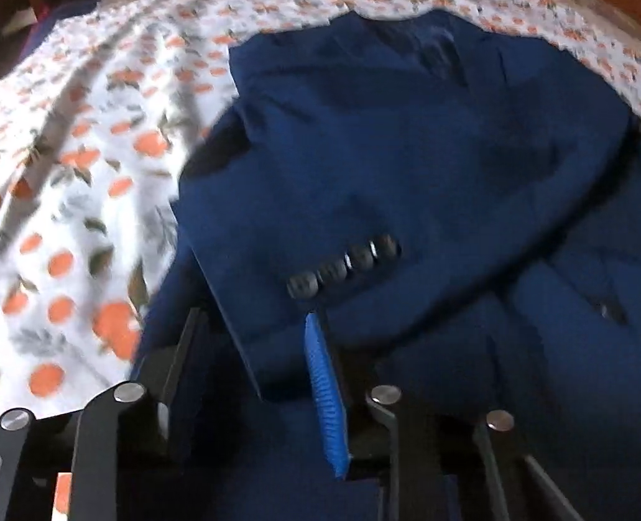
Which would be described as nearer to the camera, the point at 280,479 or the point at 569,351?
the point at 280,479

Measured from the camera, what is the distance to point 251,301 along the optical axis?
6.75 inches

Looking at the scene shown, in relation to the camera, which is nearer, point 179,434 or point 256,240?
point 179,434

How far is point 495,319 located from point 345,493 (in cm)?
10.5

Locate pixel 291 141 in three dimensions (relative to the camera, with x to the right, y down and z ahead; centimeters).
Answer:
(-1.8, -7.9, 24.6)

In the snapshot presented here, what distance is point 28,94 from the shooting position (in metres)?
0.400

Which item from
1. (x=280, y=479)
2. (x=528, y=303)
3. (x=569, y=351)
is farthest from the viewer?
(x=528, y=303)

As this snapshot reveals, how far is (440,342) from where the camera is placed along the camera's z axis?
0.544 feet

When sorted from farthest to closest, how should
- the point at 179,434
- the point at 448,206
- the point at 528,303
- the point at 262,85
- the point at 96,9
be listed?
the point at 96,9 > the point at 262,85 > the point at 448,206 > the point at 528,303 > the point at 179,434

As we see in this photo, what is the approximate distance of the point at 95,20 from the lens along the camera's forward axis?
674mm

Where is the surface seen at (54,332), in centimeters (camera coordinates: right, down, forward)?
(-14.8, 4.5, 17.6)

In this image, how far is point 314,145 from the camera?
0.242 m

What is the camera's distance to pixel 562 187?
0.699ft

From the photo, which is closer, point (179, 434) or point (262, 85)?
point (179, 434)

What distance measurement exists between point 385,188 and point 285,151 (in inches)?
2.88

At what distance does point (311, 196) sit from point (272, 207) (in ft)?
0.081

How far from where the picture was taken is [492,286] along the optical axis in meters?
0.186

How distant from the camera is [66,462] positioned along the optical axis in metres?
0.060

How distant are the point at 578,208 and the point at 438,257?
0.365ft

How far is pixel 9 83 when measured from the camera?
0.468 metres

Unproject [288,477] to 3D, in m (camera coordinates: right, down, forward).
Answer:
(-0.009, 0.084, 0.131)

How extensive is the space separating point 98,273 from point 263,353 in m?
0.123

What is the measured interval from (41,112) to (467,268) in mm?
476
